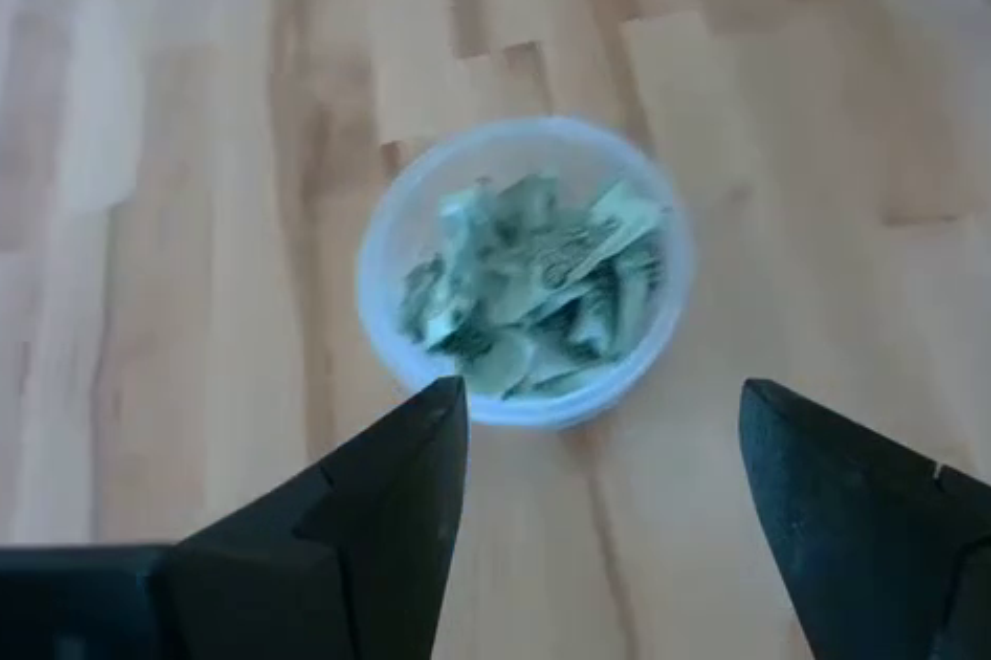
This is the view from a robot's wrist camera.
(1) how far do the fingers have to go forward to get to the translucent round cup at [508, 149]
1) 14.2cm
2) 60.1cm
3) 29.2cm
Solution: 1) 14.2cm
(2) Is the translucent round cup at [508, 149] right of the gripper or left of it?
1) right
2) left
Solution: 2) left
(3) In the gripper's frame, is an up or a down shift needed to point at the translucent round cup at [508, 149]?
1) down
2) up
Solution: 2) up
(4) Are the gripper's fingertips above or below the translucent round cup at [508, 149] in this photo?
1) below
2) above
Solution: 1) below
